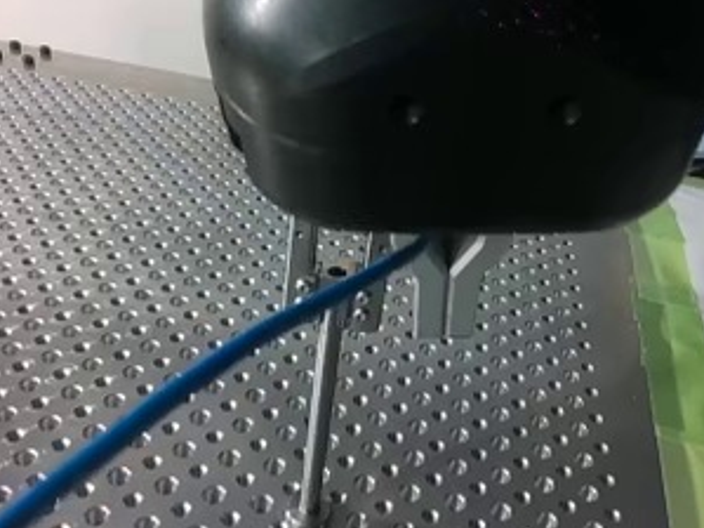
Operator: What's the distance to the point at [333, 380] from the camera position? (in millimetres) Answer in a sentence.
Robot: The depth of the point at [333, 380] is 250 mm.
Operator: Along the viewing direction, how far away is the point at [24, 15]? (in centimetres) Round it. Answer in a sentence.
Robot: The point at [24, 15] lies at roughly 106 cm from the camera.
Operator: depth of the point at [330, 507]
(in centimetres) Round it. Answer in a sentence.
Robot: The point at [330, 507] appears at a camera distance of 30 cm.
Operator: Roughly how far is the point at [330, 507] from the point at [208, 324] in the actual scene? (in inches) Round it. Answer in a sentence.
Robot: The real-world distance between the point at [330, 507] and the point at [208, 324] is approximately 5 in.
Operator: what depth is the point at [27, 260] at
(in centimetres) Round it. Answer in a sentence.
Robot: From where the picture was taken, the point at [27, 260] is about 42 cm away.
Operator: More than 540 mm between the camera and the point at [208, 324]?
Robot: no
